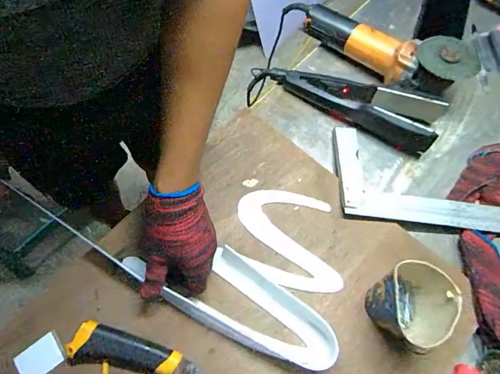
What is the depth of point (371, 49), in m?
0.57
